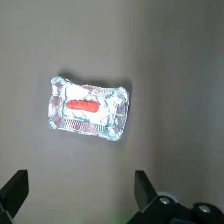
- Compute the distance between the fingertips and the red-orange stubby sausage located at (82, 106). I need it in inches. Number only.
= 15.0
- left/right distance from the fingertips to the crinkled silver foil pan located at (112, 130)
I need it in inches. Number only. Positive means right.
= 2.4
